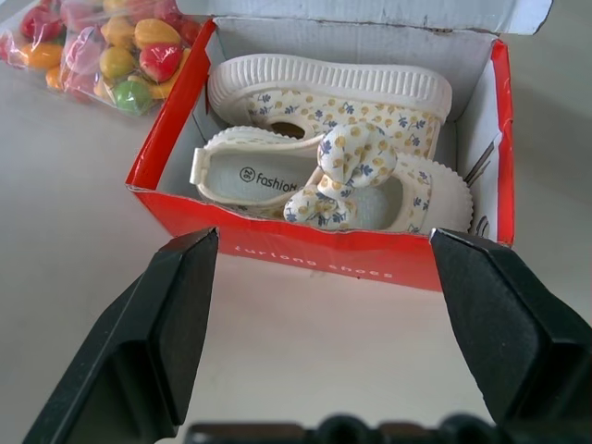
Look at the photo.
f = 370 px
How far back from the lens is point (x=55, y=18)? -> 33.2 centimetres.
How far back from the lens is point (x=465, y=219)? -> 21.3 centimetres.
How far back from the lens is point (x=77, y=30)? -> 32.0 centimetres.
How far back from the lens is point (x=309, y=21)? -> 23.5 centimetres.
